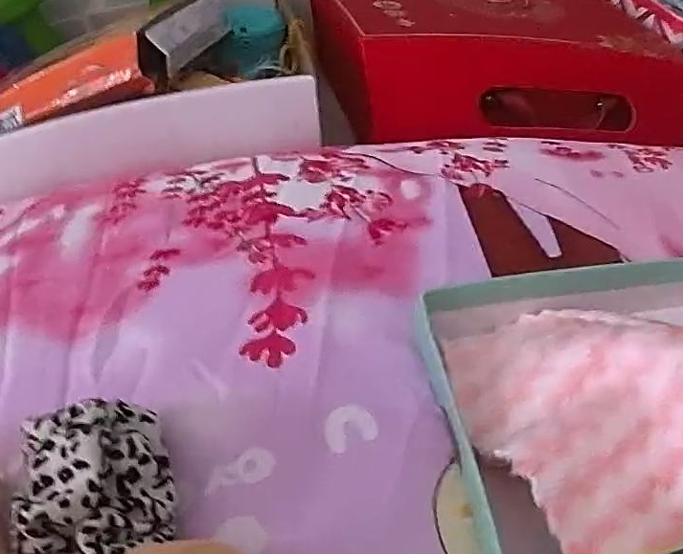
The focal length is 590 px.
How far does point 215,275 lie from the point of view of this shot, in m? Leave out the unit. -> 0.293
need distance point 588,411 to point 448,75
(in m) Leave out the unit. -> 0.326
How long would a straight line from point 205,221 to point 659,456 be, in m? Leave out the unit. -> 0.254
Depth reading at point 205,221, in m? Leave out the unit. -> 0.325
Report the depth value at point 659,456. (in m) Leave out the unit. -> 0.172
